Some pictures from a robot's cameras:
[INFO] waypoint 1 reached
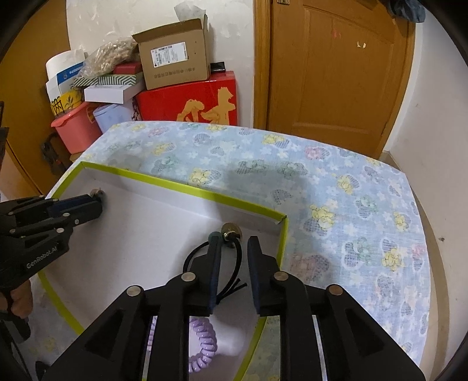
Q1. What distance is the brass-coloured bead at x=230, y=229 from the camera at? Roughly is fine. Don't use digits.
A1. One hundred thirty-five millimetres

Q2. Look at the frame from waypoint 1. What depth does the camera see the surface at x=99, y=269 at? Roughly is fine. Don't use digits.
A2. One hundred twenty-seven millimetres

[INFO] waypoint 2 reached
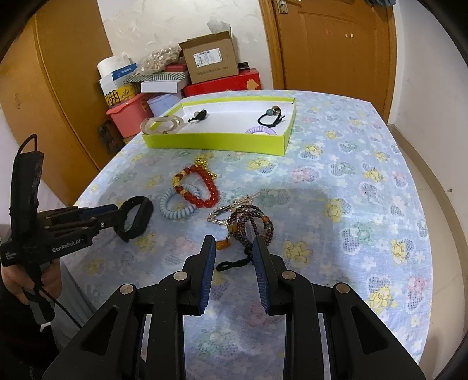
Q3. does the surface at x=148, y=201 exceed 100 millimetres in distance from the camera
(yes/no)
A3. Yes

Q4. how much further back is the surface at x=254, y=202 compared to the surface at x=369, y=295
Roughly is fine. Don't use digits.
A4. Ninety-three millimetres

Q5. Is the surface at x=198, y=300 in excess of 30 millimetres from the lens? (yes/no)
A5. Yes

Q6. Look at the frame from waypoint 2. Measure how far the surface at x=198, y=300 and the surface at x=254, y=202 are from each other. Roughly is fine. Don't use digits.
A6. One hundred forty millimetres

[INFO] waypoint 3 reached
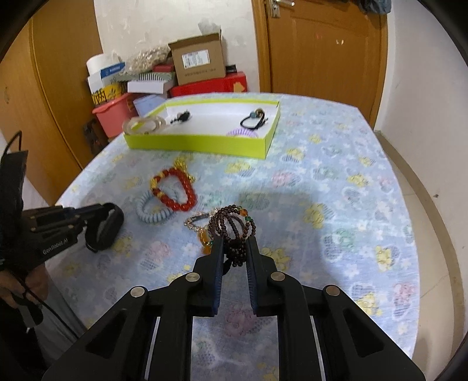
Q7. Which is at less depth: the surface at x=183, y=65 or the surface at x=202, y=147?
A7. The surface at x=202, y=147

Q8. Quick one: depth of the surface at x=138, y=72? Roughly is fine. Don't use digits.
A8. Six hundred twenty-eight millimetres

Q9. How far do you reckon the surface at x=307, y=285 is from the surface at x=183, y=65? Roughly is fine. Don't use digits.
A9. Nine hundred sixty millimetres

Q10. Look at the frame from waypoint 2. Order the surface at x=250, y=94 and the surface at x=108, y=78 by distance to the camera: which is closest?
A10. The surface at x=250, y=94

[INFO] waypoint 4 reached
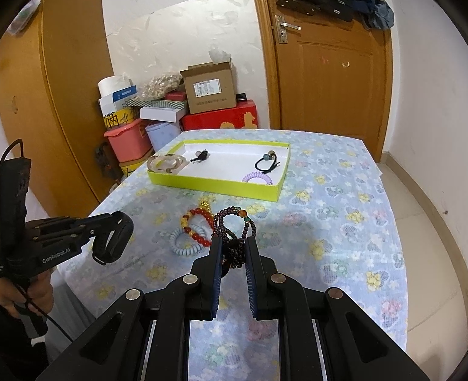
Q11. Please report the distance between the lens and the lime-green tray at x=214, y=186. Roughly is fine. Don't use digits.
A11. Three hundred twenty-one millimetres

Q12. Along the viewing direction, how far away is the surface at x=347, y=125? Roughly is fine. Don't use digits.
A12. One thousand twenty-eight millimetres

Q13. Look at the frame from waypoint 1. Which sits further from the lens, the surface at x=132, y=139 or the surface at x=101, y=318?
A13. The surface at x=132, y=139

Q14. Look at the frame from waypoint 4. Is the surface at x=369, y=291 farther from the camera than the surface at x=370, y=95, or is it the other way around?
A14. The surface at x=370, y=95

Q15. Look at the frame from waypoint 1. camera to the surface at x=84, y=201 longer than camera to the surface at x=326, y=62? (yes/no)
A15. No

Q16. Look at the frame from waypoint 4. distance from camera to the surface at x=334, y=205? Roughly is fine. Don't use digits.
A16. Two hundred sixty-eight millimetres

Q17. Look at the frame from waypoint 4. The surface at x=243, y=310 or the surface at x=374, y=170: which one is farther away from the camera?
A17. The surface at x=374, y=170

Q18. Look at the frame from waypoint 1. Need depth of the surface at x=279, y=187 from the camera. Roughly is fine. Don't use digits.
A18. One hundred eighty-four millimetres

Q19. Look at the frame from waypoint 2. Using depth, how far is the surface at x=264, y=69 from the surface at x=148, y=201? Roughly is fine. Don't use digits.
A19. One thousand eleven millimetres

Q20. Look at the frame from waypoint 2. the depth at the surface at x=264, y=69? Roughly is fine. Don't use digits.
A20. Eight hundred thirty-eight millimetres

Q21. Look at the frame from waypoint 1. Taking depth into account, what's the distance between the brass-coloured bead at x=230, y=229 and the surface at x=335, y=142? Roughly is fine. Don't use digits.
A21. One thousand nineteen millimetres

